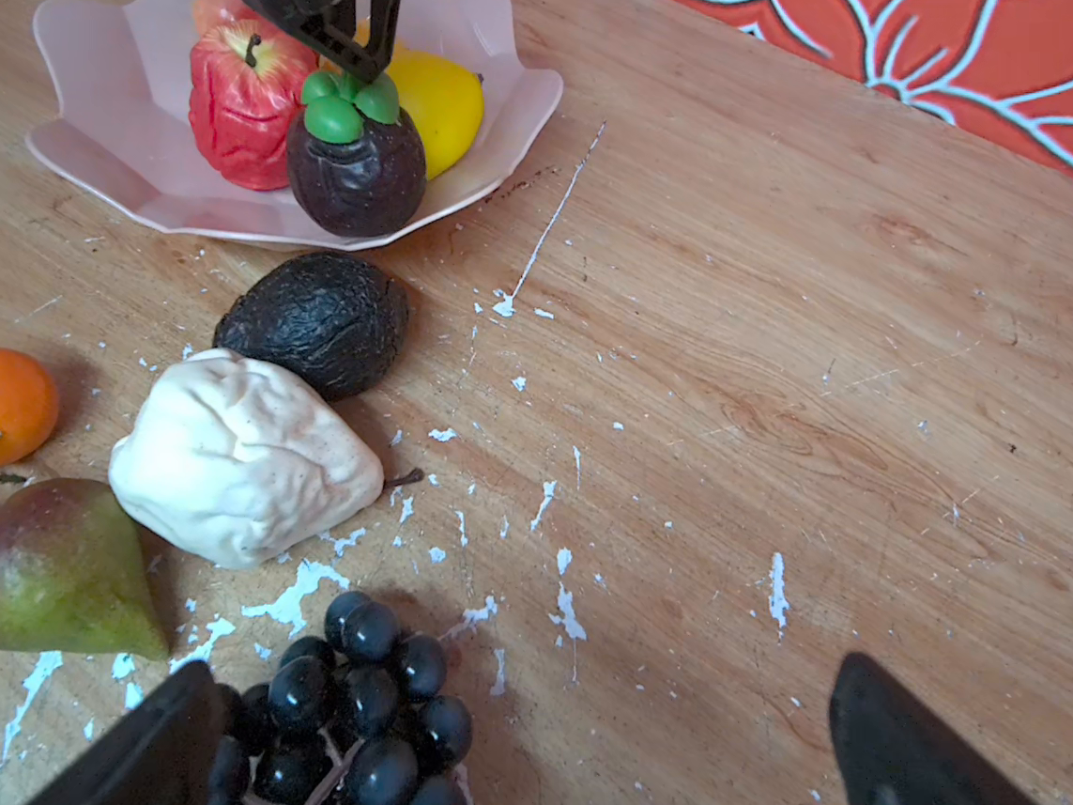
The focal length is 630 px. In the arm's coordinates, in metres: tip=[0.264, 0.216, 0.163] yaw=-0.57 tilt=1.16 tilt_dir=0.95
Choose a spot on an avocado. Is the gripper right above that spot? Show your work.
Avocado: pixel (321, 325)
Where the gripper would land: (479, 804)
Error right in the image: about -0.074 m
Error up in the image: about 0.137 m
Image right, in the arm's axes = (cos(yaw), sin(yaw)) = (cos(-0.57), sin(-0.57)) = (0.842, -0.540)
Image up, in the arm's axes = (-sin(yaw), cos(yaw)) = (0.540, 0.842)
Move = error right * image right + error up * image up = -0.074 * (0.842, -0.540) + 0.137 * (0.540, 0.842) = (0.012, 0.155) m
Goal = tip + move = (0.264, 0.216) + (0.012, 0.155) = (0.276, 0.371) m
Length of the move = sqrt(0.012^2 + 0.155^2) = 0.155 m
Lined up (within 0.02 m)? 0.155 >= 0.02, so no
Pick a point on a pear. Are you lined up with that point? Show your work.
Pear: pixel (58, 574)
Where the gripper would land: (479, 804)
Error right in the image: about -0.133 m
Error up in the image: about 0.046 m
Image right, in the arm's axes = (cos(yaw), sin(yaw)) = (cos(-0.57), sin(-0.57)) = (0.842, -0.540)
Image up, in the arm's axes = (-sin(yaw), cos(yaw)) = (0.540, 0.842)
Move = error right * image right + error up * image up = -0.133 * (0.842, -0.540) + 0.046 * (0.540, 0.842) = (-0.087, 0.111) m
Goal = tip + move = (0.264, 0.216) + (-0.087, 0.111) = (0.177, 0.327) m
Length of the move = sqrt((-0.087)^2 + 0.111^2) = 0.141 m
Lined up (within 0.02 m)? 0.141 >= 0.02, so no
